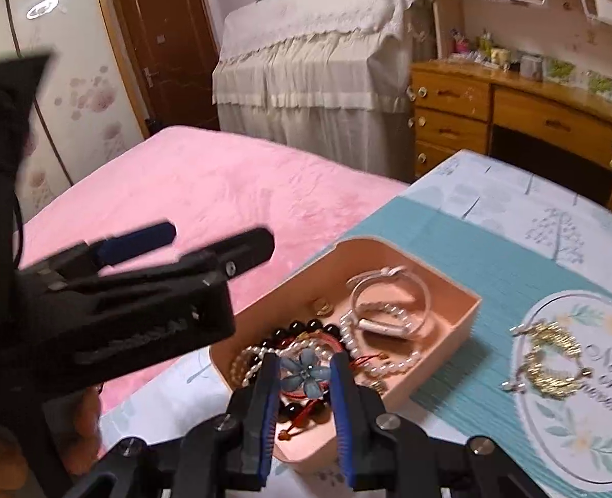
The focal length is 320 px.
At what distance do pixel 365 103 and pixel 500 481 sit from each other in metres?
1.33

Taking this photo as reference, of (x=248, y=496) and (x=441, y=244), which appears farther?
(x=441, y=244)

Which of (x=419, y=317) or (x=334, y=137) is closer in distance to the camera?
(x=419, y=317)

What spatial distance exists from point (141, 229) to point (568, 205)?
52.4cm

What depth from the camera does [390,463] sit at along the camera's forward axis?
6.3cm

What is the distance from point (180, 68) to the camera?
8.415ft

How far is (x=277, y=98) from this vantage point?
1572mm

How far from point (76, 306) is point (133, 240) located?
0.369 ft

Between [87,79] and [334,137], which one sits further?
[87,79]

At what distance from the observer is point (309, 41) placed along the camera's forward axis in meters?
1.30

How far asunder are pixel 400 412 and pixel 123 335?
0.637ft

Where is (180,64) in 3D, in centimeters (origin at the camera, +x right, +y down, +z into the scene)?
(-122.0, -186.0, 254.5)

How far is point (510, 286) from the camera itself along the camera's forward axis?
26.2 cm

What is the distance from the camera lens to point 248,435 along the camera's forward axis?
7.2 centimetres

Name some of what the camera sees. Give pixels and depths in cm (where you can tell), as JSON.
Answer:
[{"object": "round printed emblem", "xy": [599, 388]}, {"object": "white watch", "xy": [387, 324]}, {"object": "peach tray", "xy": [451, 332], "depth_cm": 18.9}]

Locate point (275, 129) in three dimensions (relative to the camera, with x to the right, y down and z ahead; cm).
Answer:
(-17.3, -68.8, 170.9)

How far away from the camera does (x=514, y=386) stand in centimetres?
18.7

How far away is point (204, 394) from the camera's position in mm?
235
